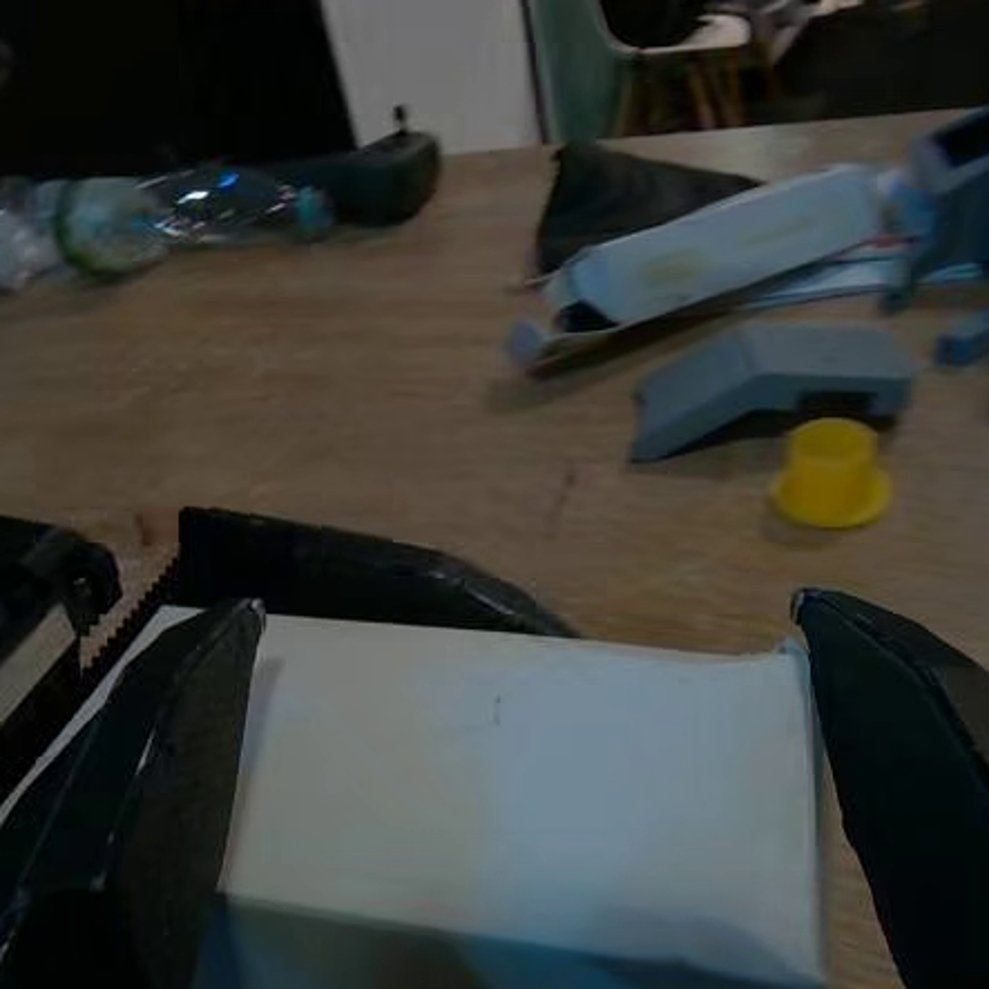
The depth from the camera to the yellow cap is 8.7 in.
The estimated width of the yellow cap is 0.9 in.
